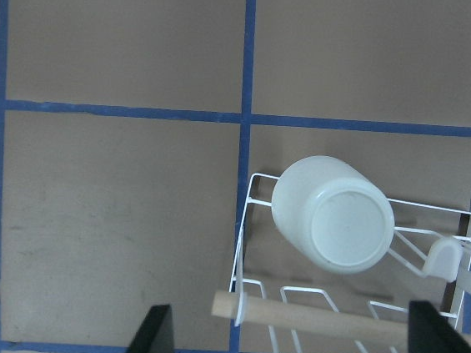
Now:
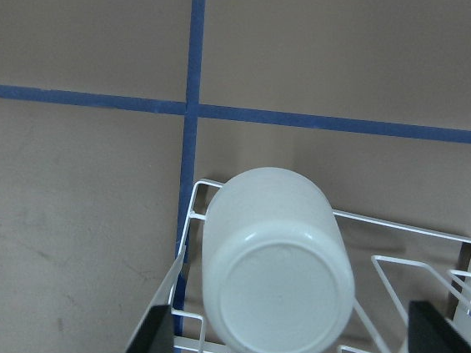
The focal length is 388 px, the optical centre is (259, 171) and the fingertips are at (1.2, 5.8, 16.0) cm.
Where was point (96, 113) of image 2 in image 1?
[171, 125]
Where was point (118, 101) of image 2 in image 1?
[189, 114]
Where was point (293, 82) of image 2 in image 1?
[323, 94]
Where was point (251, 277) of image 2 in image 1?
[329, 217]
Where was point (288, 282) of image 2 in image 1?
[353, 217]
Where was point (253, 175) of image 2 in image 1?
[307, 161]
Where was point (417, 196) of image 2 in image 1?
[423, 179]
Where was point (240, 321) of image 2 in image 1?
[323, 246]
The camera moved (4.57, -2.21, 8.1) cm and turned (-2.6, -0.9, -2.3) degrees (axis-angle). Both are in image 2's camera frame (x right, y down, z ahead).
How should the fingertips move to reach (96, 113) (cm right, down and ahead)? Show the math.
Same point in image 1: (171, 125)
Lens distortion: small
Without the rotation = (171, 125) rotated by (2.6, 0.9, 2.3) degrees = (179, 104)
Parallax in x = 179 - 96 = 83 px
Pixels from centre = 179 - 259 = -80 px
Depth = (focal length * move right - pixels from centre * move ahead) / parallax = (388 * 4.57 - (-80) * 8.1) / 83 = (1773.16 - (-648)) / 83 = 2421.16 / 83 = 29.2 cm
Right of the camera = (x - centre x) * depth / focal length = (96 - 259) * 29.2 / 388 = -12.3 cm
Down from the camera = (y - centre y) * depth / focal length = (113 - 171) * 29.2 / 388 = -4.4 cm
From the fingertips = (right, down, depth) - fingertips = (-12.3, -4.4, 29.2) - (1.2, 5.8, 16.0) = (-13.5, -10.2, 13.2) cm
Between the fingers? no
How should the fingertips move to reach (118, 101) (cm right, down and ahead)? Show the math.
Same point in image 1: (189, 114)
Lens distortion: small
Without the rotation = (189, 114) rotated by (2.6, 0.9, 2.3) degrees = (197, 93)
Parallax in x = 197 - 118 = 79 px
Pixels from centre = 197 - 259 = -62 px
Depth = (focal length * move right - pixels from centre * move ahead) / parallax = (388 * 4.57 - (-62) * 8.1) / 79 = (1773.16 - (-502.2)) / 79 = 2275.36 / 79 = 28.8 cm
Right of the camera = (x - centre x) * depth / focal length = (118 - 259) * 28.8 / 388 = -10.5 cm
Down from the camera = (y - centre y) * depth / focal length = (101 - 171) * 28.8 / 388 = -5.2 cm
From the fingertips = (right, down, depth) - fingertips = (-10.5, -5.2, 28.8) - (1.2, 5.8, 16.0) = (-11.7, -11.0, 12.8) cm
Between the fingers? no
